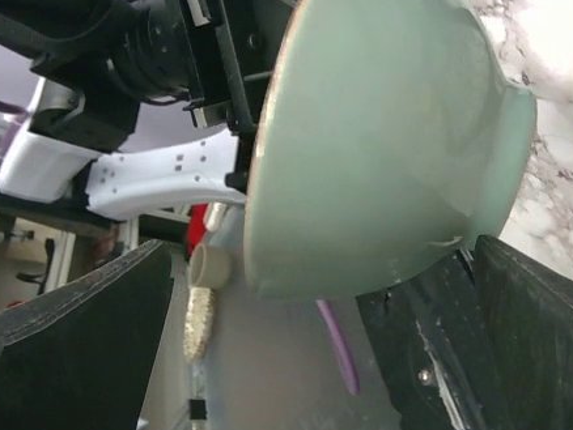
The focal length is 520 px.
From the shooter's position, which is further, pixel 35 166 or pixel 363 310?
pixel 363 310

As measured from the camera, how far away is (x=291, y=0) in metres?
0.20

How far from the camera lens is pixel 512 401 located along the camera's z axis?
0.11 meters

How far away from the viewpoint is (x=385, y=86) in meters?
0.12

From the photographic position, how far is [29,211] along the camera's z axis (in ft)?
1.73

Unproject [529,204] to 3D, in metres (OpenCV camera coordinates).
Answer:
(0.170, -0.007, 0.343)

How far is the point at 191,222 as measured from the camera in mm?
2692

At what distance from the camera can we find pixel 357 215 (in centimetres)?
12.5

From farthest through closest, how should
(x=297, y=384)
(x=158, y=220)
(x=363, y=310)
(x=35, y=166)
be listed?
(x=158, y=220) > (x=297, y=384) > (x=363, y=310) > (x=35, y=166)

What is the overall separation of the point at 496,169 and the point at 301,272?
0.196ft

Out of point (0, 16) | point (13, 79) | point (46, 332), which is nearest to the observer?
point (46, 332)

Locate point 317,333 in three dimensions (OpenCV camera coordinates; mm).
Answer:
(34, 126, 555)

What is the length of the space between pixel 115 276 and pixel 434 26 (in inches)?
3.83

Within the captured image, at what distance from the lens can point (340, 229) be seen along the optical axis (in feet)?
0.41

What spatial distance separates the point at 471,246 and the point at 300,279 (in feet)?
0.17

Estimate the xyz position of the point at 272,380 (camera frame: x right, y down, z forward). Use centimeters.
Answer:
(-1.5, 19.5, 62.2)

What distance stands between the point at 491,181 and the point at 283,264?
0.06 metres

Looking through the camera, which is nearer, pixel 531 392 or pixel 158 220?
pixel 531 392

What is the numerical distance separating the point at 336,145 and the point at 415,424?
343 millimetres

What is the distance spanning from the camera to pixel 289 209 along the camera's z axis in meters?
0.12

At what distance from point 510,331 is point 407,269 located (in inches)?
1.48

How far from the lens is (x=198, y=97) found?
0.762 feet

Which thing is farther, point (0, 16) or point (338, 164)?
point (0, 16)
